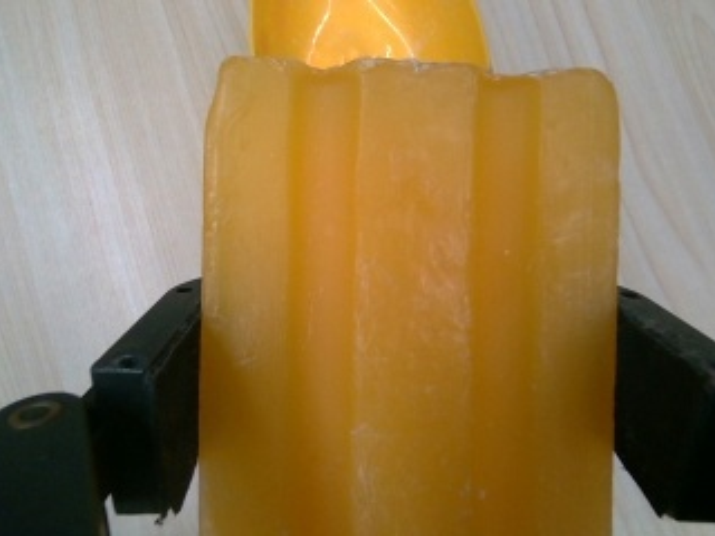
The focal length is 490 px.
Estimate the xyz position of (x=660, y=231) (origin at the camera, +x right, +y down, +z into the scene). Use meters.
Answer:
(0.134, -0.016, 0.216)

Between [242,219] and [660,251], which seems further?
[660,251]

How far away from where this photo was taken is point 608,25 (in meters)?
0.226

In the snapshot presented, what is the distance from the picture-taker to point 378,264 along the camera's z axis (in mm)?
73

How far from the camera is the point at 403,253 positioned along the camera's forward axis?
0.240 ft

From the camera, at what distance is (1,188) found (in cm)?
19.7

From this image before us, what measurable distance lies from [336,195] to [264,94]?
0.063 ft

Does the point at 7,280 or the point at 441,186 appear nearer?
the point at 441,186

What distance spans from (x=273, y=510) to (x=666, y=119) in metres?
0.238

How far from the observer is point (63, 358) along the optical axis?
7.55 inches

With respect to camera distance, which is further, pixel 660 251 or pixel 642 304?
pixel 660 251

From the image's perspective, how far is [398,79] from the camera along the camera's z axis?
74mm

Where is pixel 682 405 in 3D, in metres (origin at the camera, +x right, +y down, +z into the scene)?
(0.044, 0.019, 0.066)

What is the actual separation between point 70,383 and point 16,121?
4.40 inches

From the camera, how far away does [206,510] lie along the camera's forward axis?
0.075 meters

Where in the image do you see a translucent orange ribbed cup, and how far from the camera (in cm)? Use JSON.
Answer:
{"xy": [410, 302], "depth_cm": 7.3}

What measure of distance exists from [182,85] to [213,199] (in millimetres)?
159

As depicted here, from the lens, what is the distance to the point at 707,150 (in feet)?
0.730
